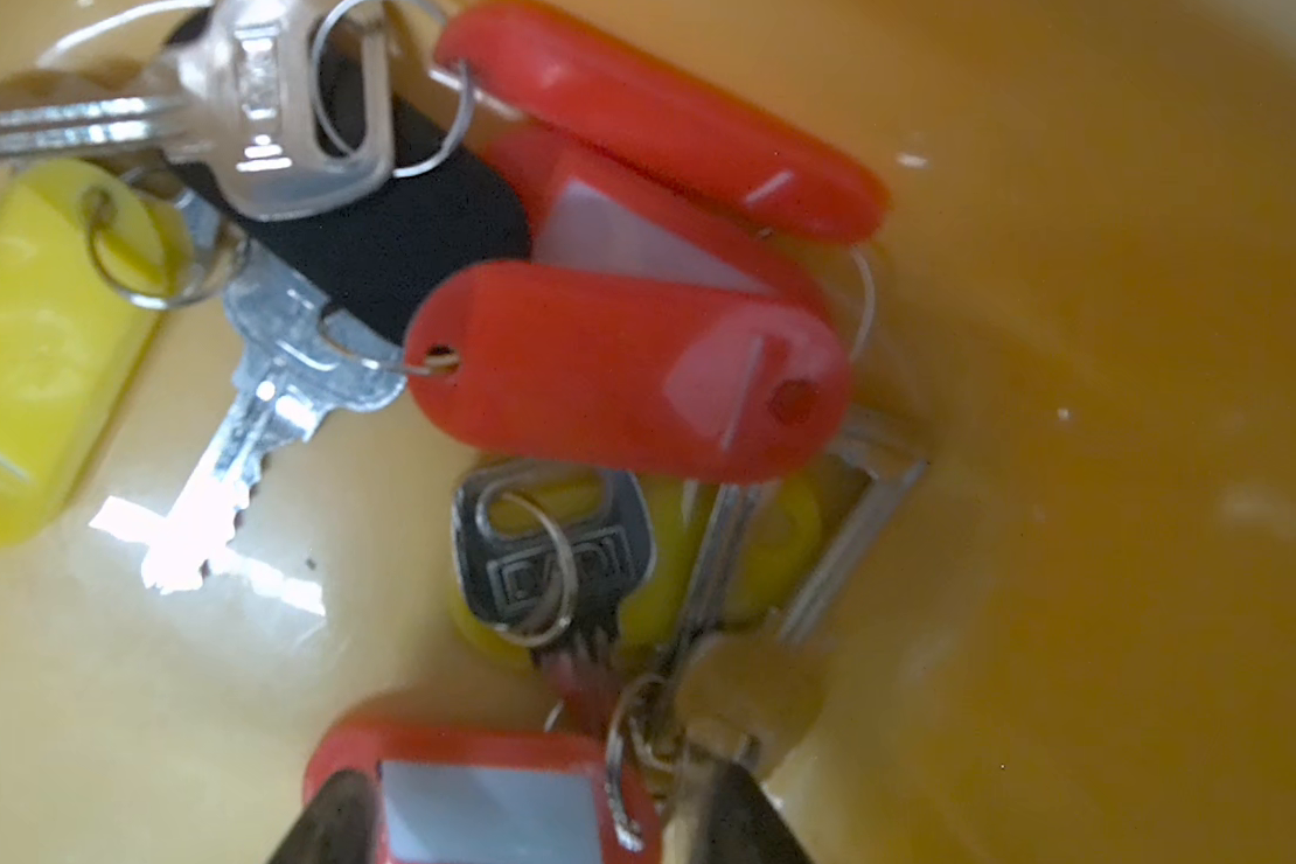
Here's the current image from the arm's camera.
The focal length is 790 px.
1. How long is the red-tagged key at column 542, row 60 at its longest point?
2.1in
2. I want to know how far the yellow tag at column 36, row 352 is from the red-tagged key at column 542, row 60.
2.6in
